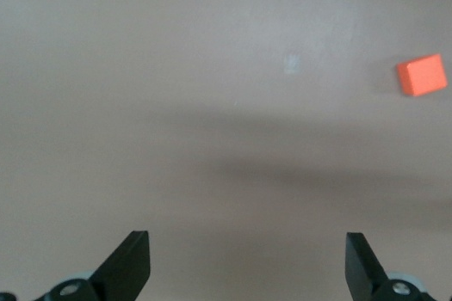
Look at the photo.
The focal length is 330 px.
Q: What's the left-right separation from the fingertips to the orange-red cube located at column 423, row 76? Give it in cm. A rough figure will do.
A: 24 cm right
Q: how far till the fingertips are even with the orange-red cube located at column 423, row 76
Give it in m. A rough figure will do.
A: about 0.33 m
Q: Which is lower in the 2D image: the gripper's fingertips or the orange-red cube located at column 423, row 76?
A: the gripper's fingertips
